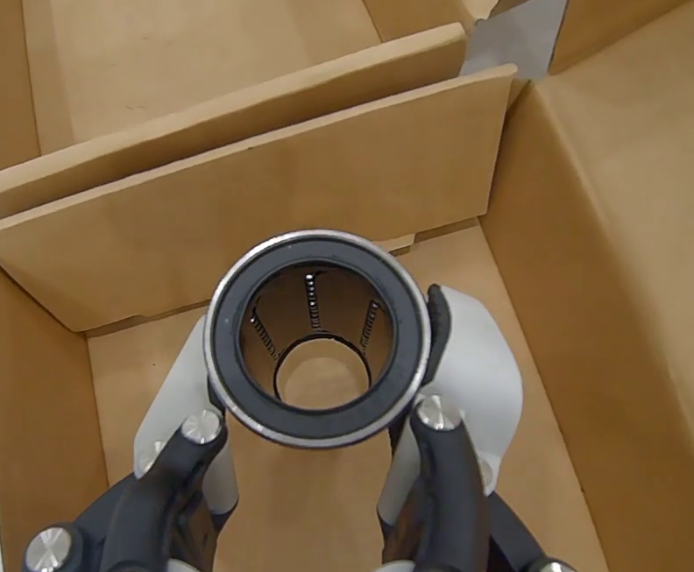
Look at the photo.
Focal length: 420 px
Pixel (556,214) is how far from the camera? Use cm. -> 14.8
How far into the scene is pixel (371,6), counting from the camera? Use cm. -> 22.7
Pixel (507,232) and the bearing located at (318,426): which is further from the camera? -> pixel (507,232)
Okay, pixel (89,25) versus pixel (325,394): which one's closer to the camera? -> pixel (325,394)
